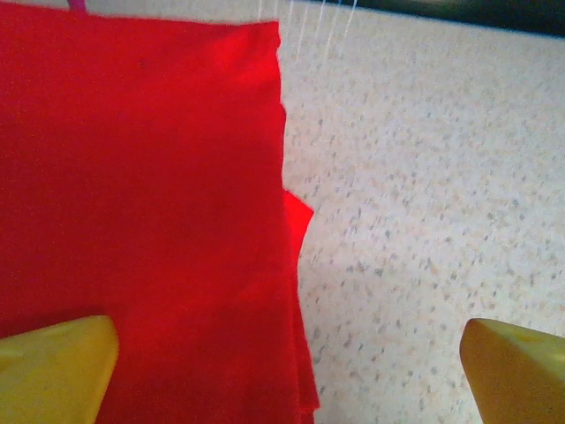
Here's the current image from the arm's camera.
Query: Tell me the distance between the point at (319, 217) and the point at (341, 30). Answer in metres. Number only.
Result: 0.238
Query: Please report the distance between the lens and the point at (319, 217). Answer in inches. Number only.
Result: 7.5
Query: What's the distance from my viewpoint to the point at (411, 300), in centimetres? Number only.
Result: 16.7
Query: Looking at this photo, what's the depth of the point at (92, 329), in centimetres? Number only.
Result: 8.3
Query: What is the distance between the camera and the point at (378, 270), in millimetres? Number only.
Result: 174
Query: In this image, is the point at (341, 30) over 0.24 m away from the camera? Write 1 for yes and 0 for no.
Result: 1
